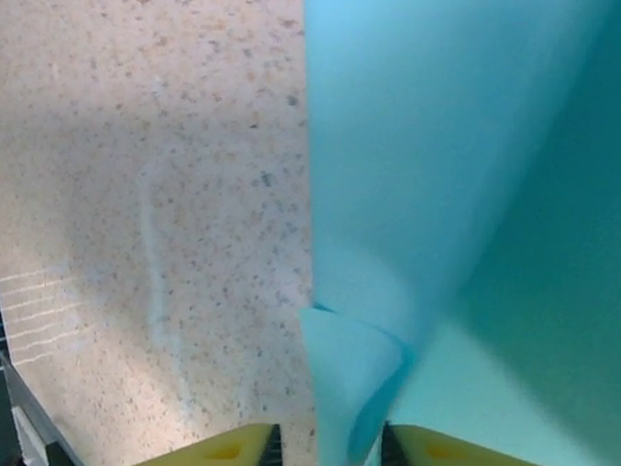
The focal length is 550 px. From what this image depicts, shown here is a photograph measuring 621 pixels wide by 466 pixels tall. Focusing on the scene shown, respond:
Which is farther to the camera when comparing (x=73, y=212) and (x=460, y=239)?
(x=73, y=212)

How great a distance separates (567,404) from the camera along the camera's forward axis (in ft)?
0.331

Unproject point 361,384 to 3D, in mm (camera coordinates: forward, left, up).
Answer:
(146, -14, -41)

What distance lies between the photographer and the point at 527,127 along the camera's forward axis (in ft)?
0.319

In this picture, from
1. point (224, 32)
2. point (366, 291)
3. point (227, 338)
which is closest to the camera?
point (366, 291)

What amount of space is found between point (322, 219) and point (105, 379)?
250 mm

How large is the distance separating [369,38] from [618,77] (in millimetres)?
55

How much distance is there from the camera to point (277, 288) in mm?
170

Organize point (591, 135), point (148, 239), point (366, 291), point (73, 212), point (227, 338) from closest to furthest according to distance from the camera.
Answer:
point (591, 135) → point (366, 291) → point (227, 338) → point (148, 239) → point (73, 212)

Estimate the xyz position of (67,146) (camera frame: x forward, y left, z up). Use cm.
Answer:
(30.4, 13.4, 4.7)

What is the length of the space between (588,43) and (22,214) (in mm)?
430

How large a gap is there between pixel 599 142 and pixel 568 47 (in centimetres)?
1.6

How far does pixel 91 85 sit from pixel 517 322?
0.739 feet

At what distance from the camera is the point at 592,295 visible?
0.093 meters

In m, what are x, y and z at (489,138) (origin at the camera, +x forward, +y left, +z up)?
(0.104, -0.034, 0.018)

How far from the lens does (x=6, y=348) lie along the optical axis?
2.167 feet

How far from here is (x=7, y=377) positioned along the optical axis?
0.660 meters

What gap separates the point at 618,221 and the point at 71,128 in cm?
27.5

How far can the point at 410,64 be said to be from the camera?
0.115 metres

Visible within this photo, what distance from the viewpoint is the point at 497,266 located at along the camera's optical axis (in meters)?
0.107

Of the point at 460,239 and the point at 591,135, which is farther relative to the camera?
the point at 460,239

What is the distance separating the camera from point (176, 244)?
22.0cm

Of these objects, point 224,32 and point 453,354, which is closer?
point 453,354
